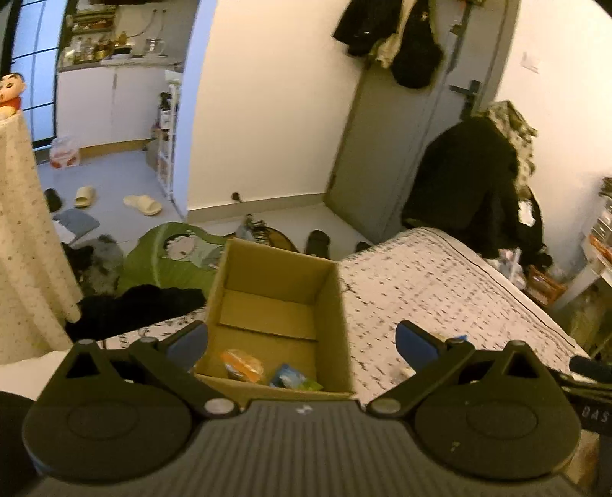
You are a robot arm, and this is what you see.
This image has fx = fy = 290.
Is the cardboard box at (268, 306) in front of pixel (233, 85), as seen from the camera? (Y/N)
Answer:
Y
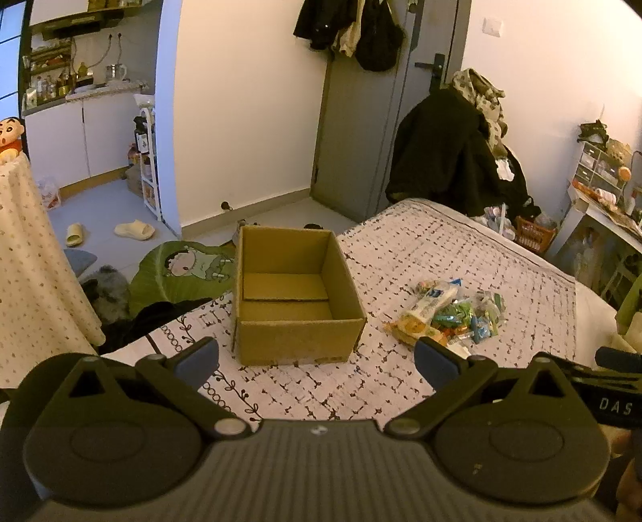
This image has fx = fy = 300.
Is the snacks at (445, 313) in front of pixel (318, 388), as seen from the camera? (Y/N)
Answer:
N
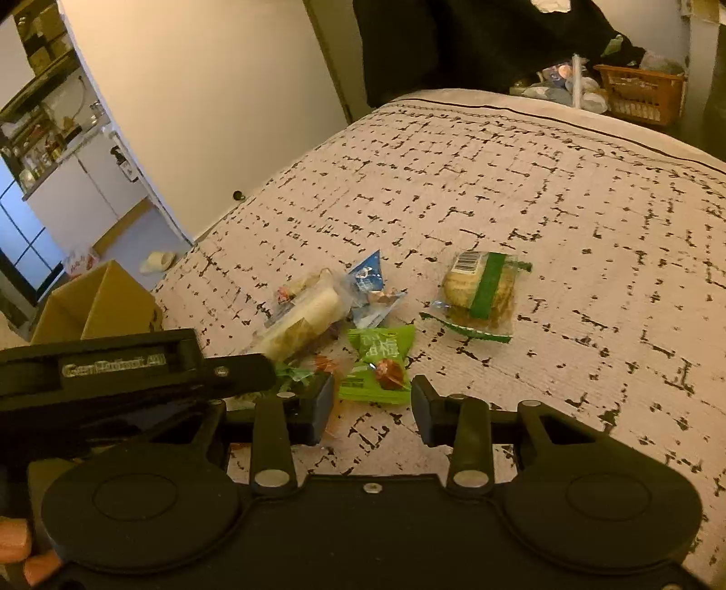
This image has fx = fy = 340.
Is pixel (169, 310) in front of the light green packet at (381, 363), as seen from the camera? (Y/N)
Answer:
N
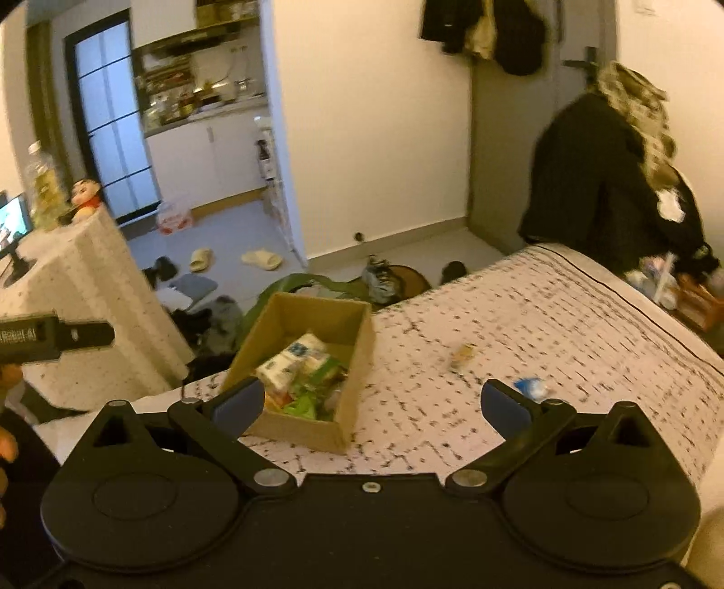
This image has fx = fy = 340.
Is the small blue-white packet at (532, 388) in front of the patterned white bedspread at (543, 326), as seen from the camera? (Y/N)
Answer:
Y
